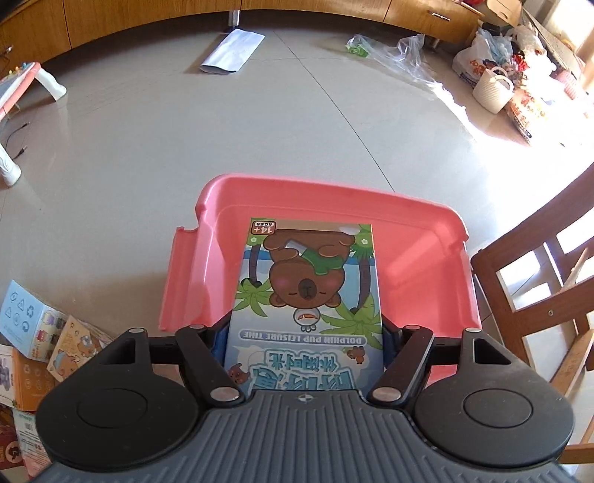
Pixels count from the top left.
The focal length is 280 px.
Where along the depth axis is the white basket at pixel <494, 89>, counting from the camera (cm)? 74.3 cm
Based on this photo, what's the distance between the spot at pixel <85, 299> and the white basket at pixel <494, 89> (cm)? 132.9 cm
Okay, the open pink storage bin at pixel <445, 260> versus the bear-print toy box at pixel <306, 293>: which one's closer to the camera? the bear-print toy box
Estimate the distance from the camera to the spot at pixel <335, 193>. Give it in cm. 26.0 cm
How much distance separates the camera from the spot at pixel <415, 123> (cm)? 62.2 cm
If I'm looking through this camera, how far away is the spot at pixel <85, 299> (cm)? 29.7 cm
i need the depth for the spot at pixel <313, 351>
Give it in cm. 10.8 cm
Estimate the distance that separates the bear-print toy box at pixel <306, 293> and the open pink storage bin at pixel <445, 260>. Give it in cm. 23.4 cm
